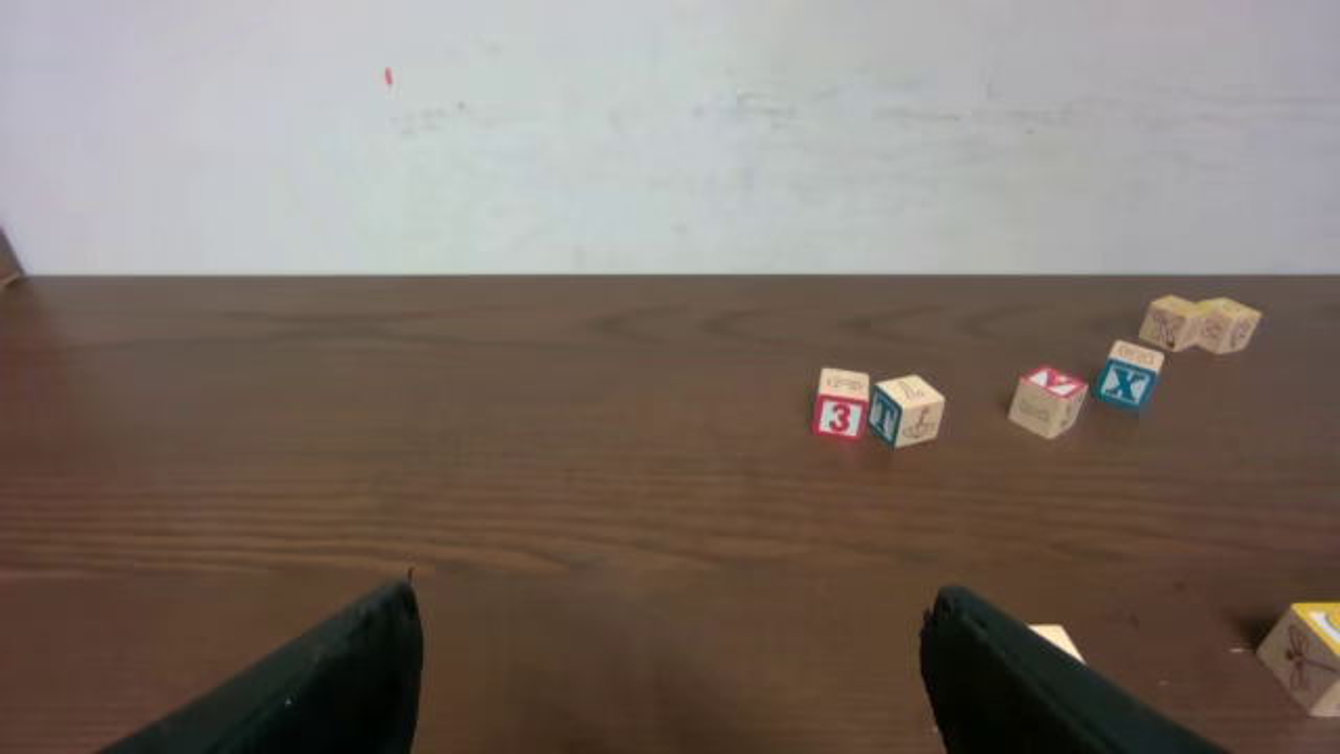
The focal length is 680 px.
So how far away from us is the red-faced cube @ column 844, row 386 in this picture? I need it in inches. A rough figure will do.

16 inches

Would the red-faced cube @ column 844, row 386 make it through a 2 inches-wide passage? Reply YES or NO.

YES

